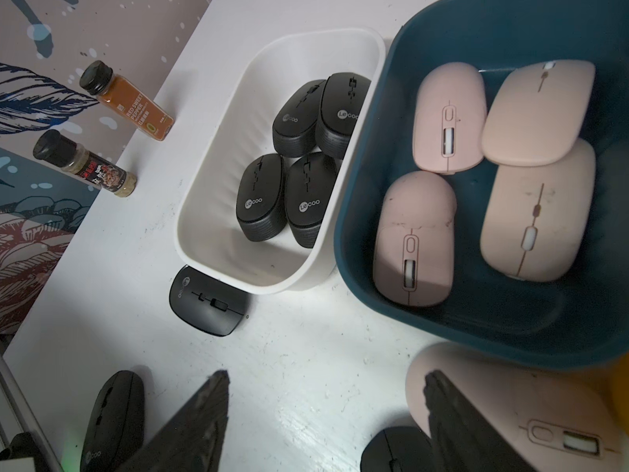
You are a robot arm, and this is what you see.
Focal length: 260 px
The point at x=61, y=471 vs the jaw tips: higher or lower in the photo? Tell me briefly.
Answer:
In the photo, the point at x=61, y=471 appears lower than the jaw tips.
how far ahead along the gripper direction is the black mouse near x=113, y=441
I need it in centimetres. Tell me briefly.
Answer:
Approx. 7.6 cm.
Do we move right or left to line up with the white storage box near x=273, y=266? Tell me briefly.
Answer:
Easy: left.
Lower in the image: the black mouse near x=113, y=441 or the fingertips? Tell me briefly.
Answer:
The black mouse near x=113, y=441 is lower in the image.
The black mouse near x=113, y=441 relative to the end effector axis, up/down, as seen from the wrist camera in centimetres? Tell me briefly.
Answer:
Roughly 18.6 cm down.
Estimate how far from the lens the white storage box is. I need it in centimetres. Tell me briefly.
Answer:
Approximately 27.3 cm.
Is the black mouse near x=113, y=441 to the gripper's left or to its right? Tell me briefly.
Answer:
Going by the photo, left.
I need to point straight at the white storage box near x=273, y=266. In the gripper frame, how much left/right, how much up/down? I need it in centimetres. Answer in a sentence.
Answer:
Go 5.7 cm left and 6.3 cm down.
